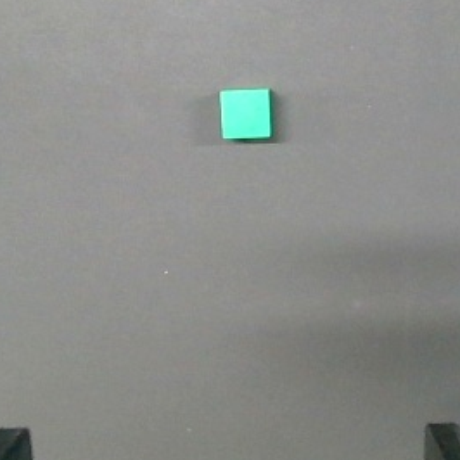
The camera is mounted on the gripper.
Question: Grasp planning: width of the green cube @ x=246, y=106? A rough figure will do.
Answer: The true width of the green cube @ x=246, y=106 is 4 centimeters.

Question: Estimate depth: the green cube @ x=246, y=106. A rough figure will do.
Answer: Along the camera's viewing axis, the green cube @ x=246, y=106 is 49 centimeters out.

